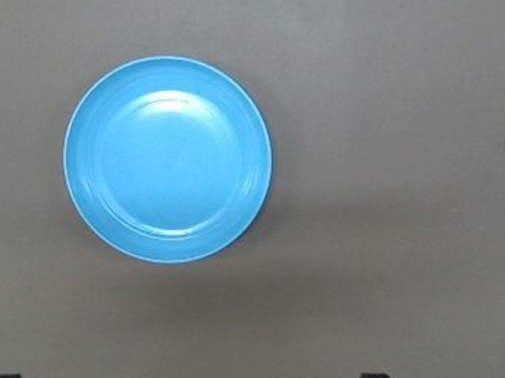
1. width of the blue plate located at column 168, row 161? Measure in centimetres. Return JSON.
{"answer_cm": 19.8}
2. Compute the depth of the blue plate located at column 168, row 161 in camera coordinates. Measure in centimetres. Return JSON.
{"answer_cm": 55.8}
